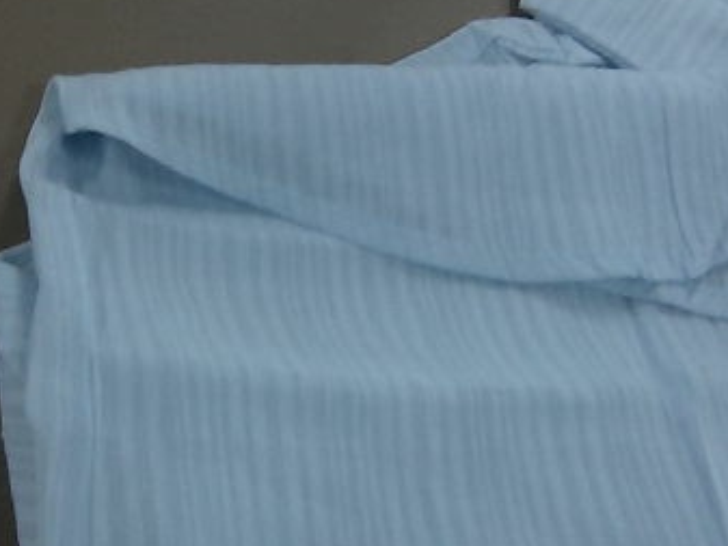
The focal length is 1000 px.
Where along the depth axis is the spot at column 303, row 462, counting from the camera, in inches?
Estimated at 8.5 in.

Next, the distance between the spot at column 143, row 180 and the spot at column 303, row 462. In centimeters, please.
About 8.0 cm.

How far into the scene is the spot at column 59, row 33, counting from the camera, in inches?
Roughly 10.6 in from the viewpoint.

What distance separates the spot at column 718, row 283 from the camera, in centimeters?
The depth is 27.2 cm.

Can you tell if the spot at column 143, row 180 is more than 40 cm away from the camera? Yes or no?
No

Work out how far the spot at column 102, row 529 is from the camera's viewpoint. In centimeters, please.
Somewhere near 19.9 cm.

